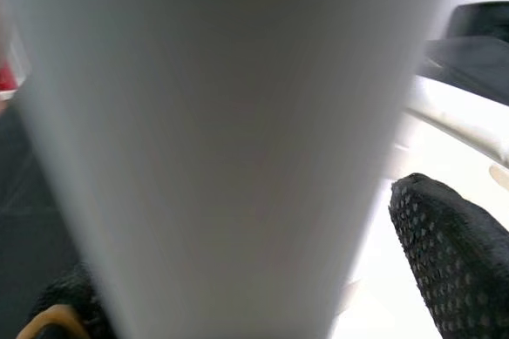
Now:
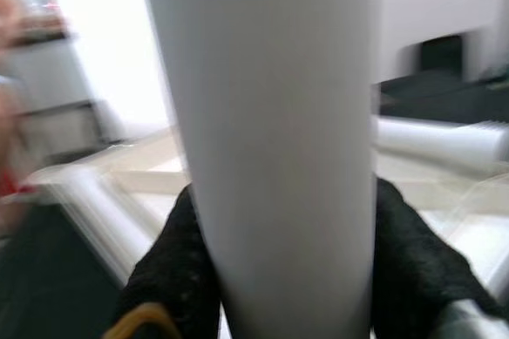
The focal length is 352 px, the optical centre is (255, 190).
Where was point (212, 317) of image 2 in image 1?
on the gripper
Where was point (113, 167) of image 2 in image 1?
hidden
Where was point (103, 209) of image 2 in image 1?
hidden
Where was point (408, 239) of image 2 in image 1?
on the gripper
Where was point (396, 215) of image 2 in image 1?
on the gripper
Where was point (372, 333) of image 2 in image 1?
on the gripper
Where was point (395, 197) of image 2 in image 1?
on the gripper
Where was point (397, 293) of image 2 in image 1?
on the gripper
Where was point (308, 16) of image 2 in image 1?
out of view
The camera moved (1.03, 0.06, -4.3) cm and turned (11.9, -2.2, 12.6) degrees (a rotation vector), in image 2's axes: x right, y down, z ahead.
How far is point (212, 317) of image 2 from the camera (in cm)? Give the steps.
Match in image 1: it moves with the camera, so can't triangulate
Estimated depth ≈ 6.5 cm
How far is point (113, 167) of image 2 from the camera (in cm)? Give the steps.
Match in image 1: hidden, so can't triangulate
Estimated depth ≈ 50.8 cm
